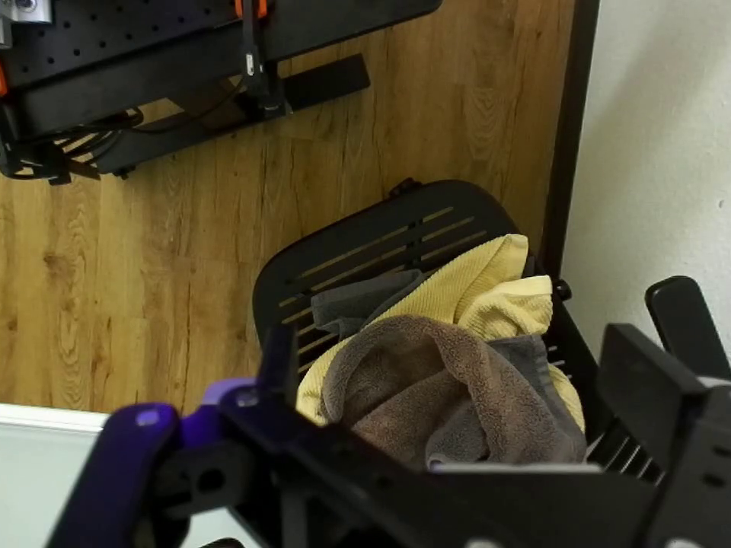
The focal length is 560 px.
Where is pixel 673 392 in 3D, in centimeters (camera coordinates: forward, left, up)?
(12.8, -7.0, -2.7)

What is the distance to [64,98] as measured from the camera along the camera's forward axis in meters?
0.47

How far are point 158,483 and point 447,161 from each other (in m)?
1.17

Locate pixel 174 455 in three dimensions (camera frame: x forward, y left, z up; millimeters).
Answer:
(104, 36, -34)

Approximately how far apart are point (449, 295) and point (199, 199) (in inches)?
26.97

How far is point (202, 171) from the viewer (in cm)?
120.0

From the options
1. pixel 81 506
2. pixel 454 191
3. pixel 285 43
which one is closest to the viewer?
pixel 81 506

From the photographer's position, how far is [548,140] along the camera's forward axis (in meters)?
1.21

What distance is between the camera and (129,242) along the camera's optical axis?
121.2 centimetres

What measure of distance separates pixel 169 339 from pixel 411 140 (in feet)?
2.27

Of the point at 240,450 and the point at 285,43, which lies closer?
the point at 240,450

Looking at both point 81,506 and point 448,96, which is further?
point 448,96

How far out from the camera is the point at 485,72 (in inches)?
46.81

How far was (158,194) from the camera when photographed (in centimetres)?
120.2

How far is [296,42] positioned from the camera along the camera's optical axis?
45.5cm

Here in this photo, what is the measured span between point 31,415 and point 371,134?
3.252 ft

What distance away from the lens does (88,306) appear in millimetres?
1227

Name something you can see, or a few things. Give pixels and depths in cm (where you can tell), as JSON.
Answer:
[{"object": "grey-brown towel", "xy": [462, 358]}, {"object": "yellow towel", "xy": [446, 288], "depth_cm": 75.4}]
